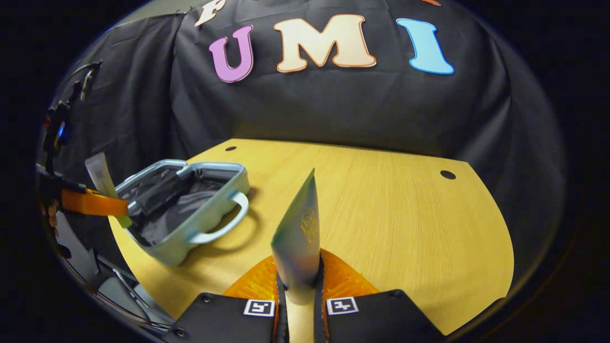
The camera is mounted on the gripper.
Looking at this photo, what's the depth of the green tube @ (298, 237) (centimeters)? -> Around 8.7 cm
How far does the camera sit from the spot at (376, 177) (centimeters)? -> Around 47.6 cm
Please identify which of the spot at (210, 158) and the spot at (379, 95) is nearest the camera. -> The spot at (379, 95)
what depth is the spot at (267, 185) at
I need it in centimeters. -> Around 47.2 cm
